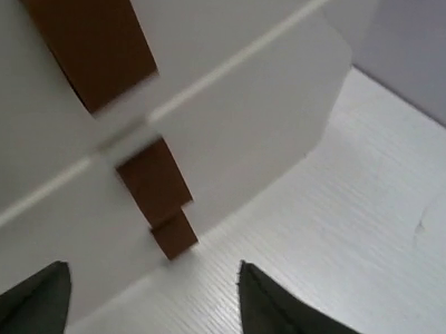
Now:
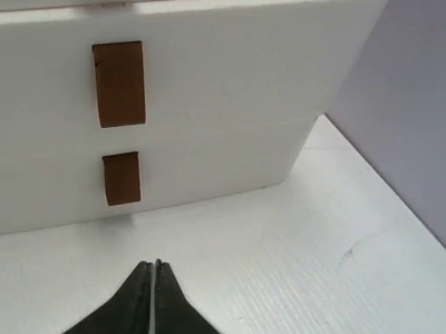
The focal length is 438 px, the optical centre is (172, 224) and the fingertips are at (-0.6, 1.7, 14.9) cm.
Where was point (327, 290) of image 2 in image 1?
[407, 279]
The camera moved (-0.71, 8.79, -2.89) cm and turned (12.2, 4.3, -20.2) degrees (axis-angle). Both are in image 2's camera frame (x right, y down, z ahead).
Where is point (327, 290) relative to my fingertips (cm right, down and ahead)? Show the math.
Match in image 1: (407, 279)
Lens distortion: small
Corrected for the turn = (407, 279) rotated by (-12.2, -4.3, 20.2) degrees = (331, 449)
Parallax in y = 449 - 290 = 159 px
Pixels from centre = 449 - 224 = 225 px
Depth = (focal length * move down - pixels from centre * move ahead) / parallax = (438 * 8.79 - 225 * (-2.89)) / 159 = (3850.02 - (-650.25)) / 159 = 4500.27 / 159 = 28.3 cm
Right of the camera = (x - centre x) * depth / focal length = (327 - 172) * 28.3 / 438 = 10.0 cm
Down from the camera = (y - centre y) * depth / focal length = (290 - 224) * 28.3 / 438 = 4.3 cm
Offset = (right, down, depth) - fingertips = (10.0, 4.3, 28.3) - (-0.6, 1.7, 14.9) = (10.6, 2.6, 13.4) cm
Between the fingers? no
